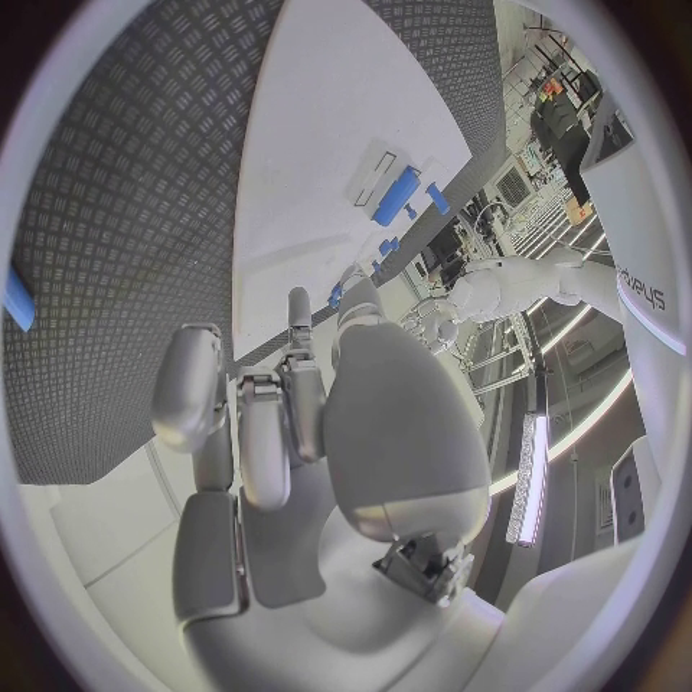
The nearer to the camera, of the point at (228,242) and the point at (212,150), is the point at (212,150).
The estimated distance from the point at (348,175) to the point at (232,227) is 10.4 centimeters.
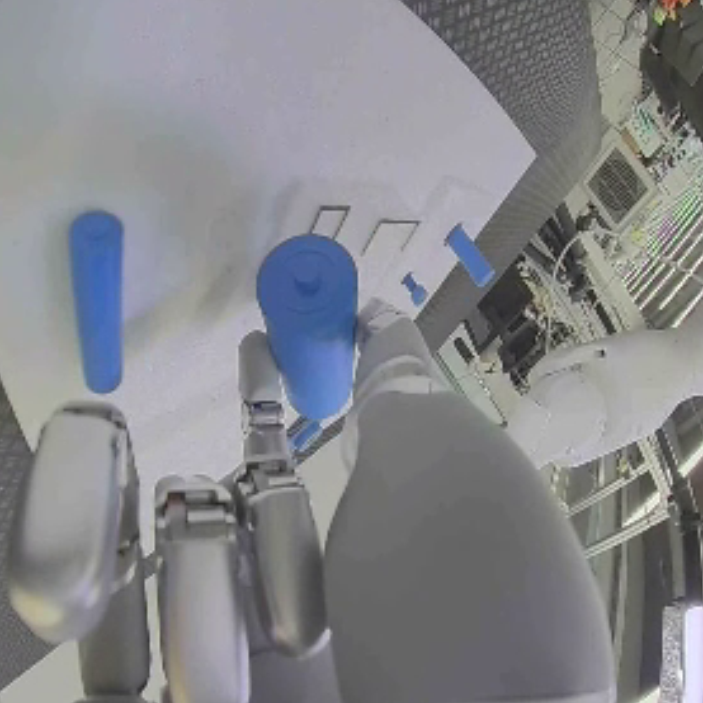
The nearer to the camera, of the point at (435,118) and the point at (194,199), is the point at (194,199).
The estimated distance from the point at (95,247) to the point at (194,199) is 3.4 centimeters.
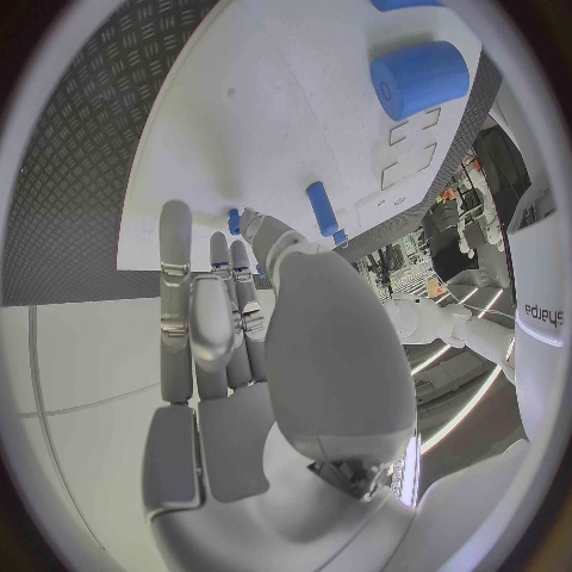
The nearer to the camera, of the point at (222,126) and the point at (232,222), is the point at (222,126).
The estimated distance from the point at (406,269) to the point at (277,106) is 257.2 centimeters.
